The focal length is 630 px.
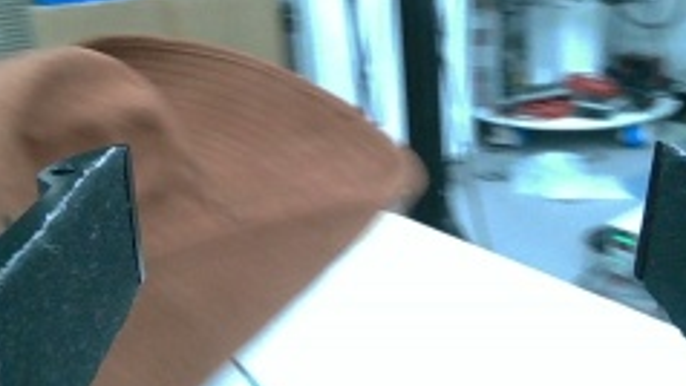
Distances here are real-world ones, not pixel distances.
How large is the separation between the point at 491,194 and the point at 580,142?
754mm

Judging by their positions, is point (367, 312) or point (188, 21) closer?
point (367, 312)

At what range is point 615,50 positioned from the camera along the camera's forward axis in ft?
11.280

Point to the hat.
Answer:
[188,182]

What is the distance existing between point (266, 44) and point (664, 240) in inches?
76.33

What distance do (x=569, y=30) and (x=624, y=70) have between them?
1.311 ft

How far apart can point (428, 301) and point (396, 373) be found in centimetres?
11.3

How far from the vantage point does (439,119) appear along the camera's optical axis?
1539 millimetres

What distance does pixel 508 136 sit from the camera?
309.8cm

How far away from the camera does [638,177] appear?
2569mm

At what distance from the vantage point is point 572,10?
295.7 cm

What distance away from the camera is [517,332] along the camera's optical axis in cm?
55.8

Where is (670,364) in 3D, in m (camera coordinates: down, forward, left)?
(0.133, 0.503, -0.253)

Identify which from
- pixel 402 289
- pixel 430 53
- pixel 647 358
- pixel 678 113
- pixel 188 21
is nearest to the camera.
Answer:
pixel 647 358

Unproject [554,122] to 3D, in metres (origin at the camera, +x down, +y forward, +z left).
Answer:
(-0.332, 2.935, -0.982)

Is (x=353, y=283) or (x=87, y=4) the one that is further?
(x=87, y=4)

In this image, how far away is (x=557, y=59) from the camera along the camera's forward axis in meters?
3.024

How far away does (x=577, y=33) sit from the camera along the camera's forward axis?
301.2 cm
